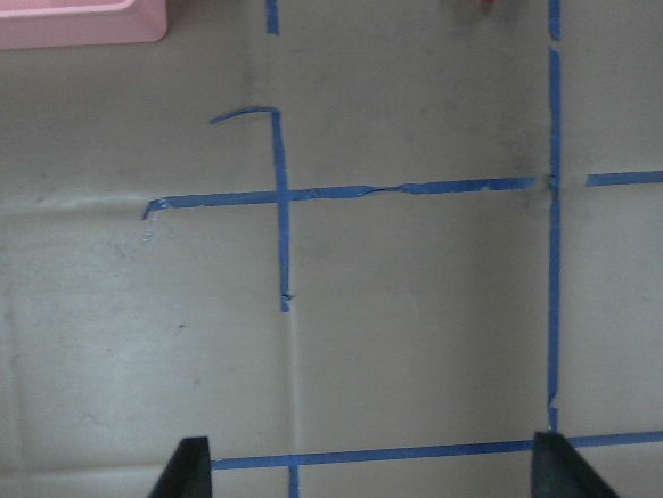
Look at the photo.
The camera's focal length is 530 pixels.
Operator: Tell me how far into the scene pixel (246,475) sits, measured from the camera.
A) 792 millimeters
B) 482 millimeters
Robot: B
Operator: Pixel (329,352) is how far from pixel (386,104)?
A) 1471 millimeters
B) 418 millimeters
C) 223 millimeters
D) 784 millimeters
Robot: C
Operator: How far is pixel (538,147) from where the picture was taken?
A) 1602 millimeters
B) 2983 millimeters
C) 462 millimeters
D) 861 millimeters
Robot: C
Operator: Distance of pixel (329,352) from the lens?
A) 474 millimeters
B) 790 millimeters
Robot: A
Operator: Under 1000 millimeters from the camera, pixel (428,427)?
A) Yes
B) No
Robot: A
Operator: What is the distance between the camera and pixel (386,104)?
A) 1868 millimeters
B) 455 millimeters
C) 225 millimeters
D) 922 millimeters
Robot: B
